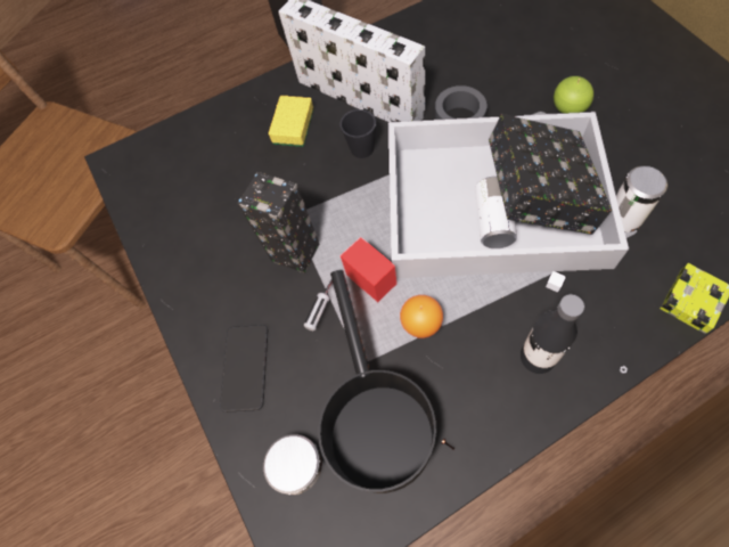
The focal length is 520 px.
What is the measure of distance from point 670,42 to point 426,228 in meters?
0.735

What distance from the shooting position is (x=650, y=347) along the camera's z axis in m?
0.849

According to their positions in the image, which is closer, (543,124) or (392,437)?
(392,437)

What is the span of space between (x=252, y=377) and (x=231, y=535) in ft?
2.980

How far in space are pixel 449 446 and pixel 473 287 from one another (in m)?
0.279

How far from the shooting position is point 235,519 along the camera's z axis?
1579mm

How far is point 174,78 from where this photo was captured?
94.42 inches

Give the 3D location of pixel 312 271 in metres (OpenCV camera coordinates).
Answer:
(-0.095, -0.003, 0.981)

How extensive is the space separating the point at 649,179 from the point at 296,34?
0.723 meters

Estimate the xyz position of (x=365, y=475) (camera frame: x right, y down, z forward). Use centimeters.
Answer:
(0.2, 31.4, 81.3)

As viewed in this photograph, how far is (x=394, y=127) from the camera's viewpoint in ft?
3.326

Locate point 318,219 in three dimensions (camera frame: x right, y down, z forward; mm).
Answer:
(-88, -105, 1029)

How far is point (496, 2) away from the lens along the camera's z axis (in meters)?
1.242

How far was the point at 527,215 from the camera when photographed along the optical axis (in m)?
0.857

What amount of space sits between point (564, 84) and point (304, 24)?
20.73 inches

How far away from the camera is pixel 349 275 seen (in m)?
0.954

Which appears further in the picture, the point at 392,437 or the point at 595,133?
the point at 595,133

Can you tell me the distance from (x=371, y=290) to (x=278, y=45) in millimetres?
1906

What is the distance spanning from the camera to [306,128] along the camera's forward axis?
1117 mm

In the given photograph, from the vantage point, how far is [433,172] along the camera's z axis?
104.4 centimetres
